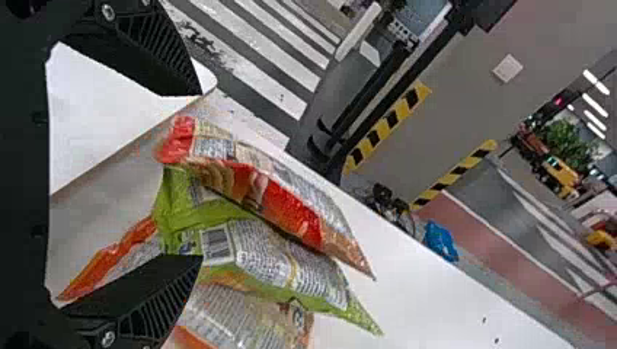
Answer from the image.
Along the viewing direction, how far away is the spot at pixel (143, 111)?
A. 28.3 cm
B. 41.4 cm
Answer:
B
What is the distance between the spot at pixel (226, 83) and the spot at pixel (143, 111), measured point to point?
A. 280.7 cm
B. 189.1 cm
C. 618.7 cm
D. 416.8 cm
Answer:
B
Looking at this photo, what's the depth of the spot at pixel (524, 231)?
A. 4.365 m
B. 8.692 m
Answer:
A
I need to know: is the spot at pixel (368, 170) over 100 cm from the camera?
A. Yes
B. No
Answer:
A
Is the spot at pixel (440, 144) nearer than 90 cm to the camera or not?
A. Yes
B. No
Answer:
B
